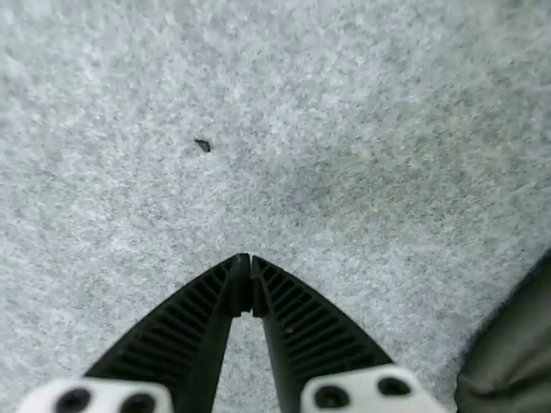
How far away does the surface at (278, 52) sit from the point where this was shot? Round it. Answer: 13 centimeters
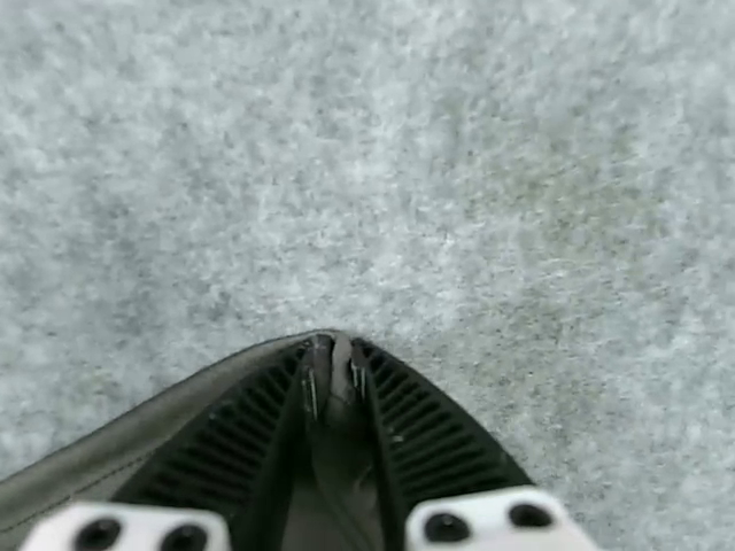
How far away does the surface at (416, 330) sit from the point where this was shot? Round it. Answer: 12 centimeters
